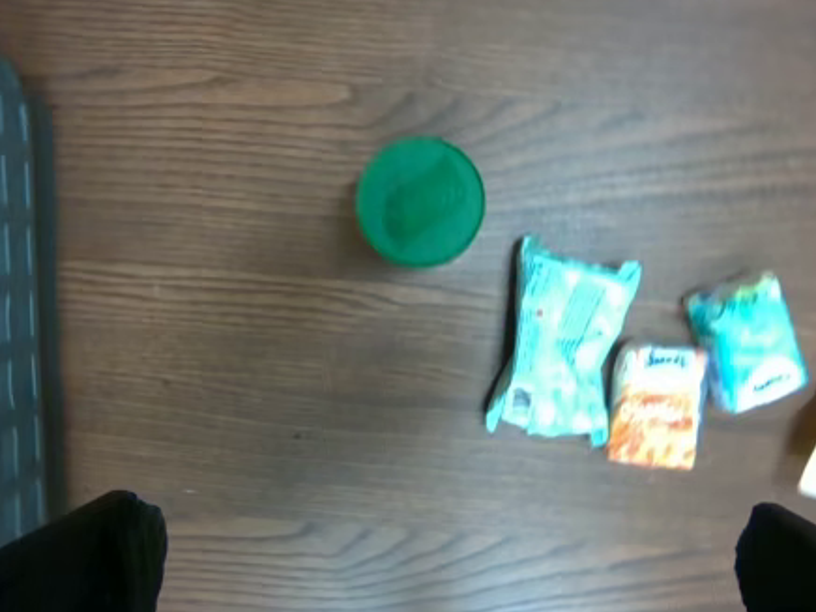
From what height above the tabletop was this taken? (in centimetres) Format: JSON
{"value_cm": 39.3}

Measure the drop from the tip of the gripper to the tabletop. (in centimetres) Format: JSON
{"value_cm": 30.1}

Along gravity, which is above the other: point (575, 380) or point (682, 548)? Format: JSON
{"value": "point (575, 380)"}

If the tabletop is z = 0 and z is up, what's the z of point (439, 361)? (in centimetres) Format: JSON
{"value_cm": 0.0}

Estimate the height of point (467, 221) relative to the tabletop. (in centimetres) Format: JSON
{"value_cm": 8.6}

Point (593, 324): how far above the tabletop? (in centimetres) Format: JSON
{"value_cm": 2.8}

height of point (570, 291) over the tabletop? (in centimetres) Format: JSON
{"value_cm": 3.4}

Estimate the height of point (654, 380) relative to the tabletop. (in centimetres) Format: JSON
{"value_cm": 2.9}

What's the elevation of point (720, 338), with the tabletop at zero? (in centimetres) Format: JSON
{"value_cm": 2.7}

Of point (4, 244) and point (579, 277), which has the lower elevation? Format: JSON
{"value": "point (579, 277)"}

